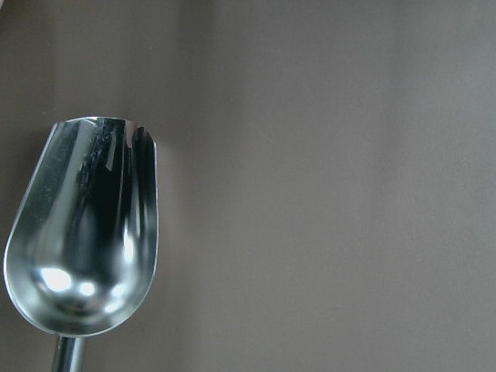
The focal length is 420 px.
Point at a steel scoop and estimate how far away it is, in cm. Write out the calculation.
Pixel: (81, 250)
Edge pixels: (5, 250), (143, 298)
Size in pixels = √((143 - 5)² + (298 - 250)²) = 146 px
True size ≈ 9.6 cm
Distance = focal length × true size / size in pixels = 420 × 9.6 / 146 = 27.6 cm
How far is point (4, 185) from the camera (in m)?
0.31
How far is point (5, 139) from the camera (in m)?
0.31
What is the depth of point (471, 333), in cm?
32.8
